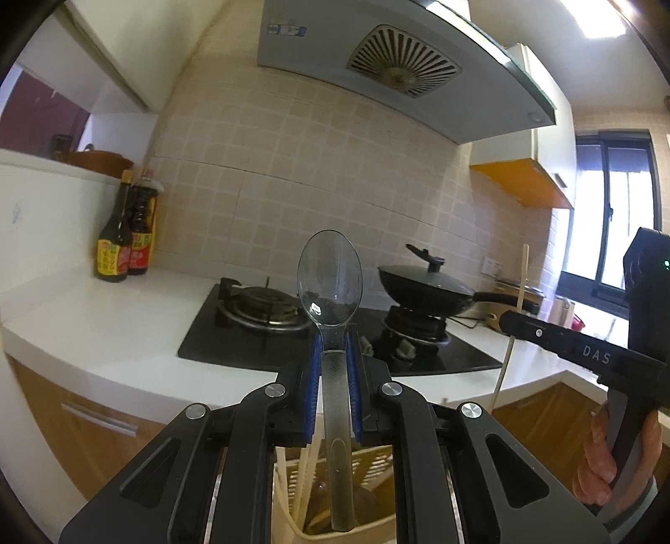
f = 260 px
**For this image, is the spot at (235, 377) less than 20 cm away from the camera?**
no

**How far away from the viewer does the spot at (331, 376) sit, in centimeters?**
12.3

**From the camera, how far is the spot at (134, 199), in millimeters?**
508

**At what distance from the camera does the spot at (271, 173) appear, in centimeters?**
76.0

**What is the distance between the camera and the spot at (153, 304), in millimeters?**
434

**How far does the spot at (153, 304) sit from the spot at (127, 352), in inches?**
8.0

